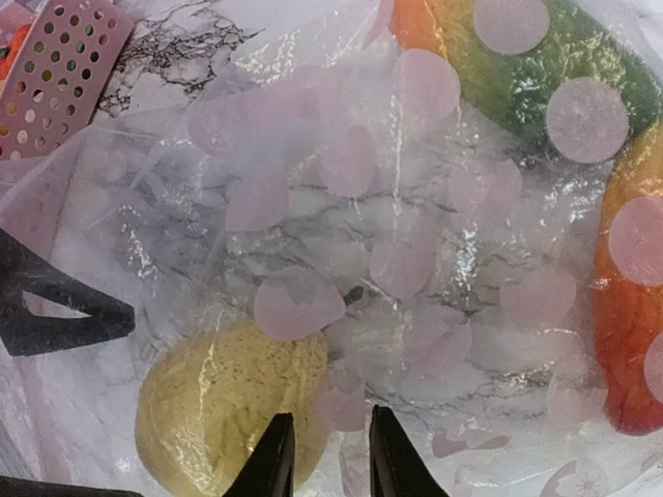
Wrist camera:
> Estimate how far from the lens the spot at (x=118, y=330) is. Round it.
14 cm
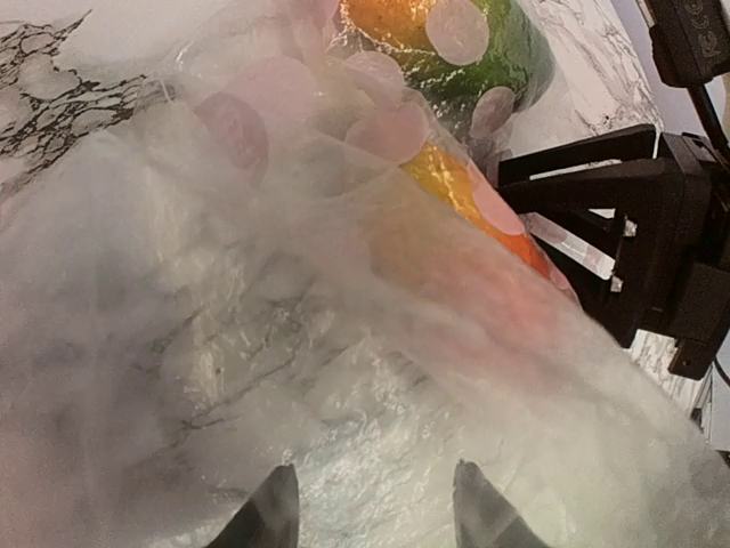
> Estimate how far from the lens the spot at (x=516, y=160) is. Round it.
17 cm
